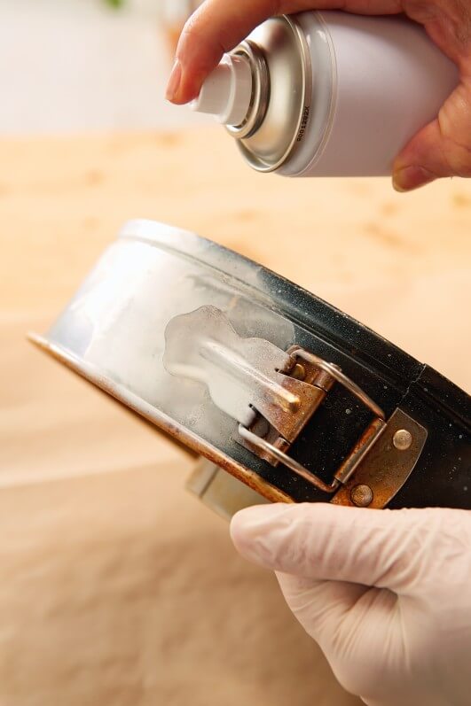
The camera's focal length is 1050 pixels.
### Quick check: width of the metal latch clasp?
3.2 centimeters

### What's the camera depth reading for the metal latch clasp?
28.8 centimeters

### Give the true size of the spray can nozzle along its longest axis.
2.1 centimeters

### Tell me the width of the aerosol spray can at pixel column 328, row 91 in the real world.
5.0 centimeters

### The metal latch clasp: how long?
7.9 centimeters

### Any idea how far the spray can nozzle at pixel column 227, row 91 is from the aerosol spray can at pixel column 328, row 91?
3.0 centimeters

